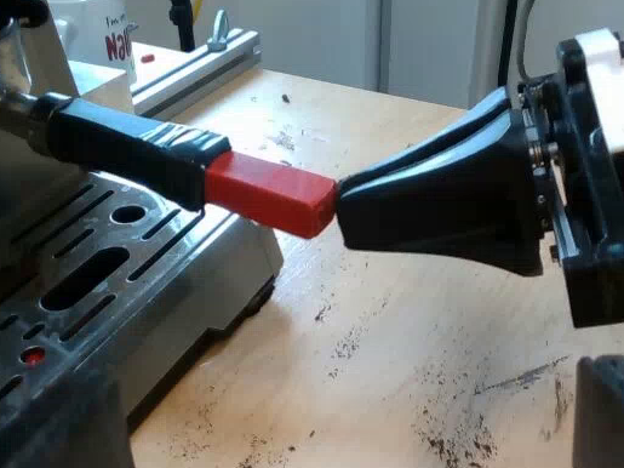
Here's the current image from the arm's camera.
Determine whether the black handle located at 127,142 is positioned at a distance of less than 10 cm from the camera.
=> No.
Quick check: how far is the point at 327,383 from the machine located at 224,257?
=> The vector from the point at 327,383 to the machine located at 224,257 has a length of 8.8 cm.
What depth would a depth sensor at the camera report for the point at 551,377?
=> The depth of the point at 551,377 is 39.0 cm.
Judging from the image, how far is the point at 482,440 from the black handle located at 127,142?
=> The point at 482,440 and the black handle located at 127,142 are 21.7 cm apart.
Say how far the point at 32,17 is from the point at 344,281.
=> The distance from the point at 32,17 to the point at 344,281 is 23.1 cm.
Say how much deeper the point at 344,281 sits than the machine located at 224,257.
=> From the camera, the point at 344,281 is more distant than the machine located at 224,257 by 6.2 cm.
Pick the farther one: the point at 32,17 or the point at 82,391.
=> Out of the point at 32,17 and the point at 82,391, the one further from the camera is the point at 32,17.
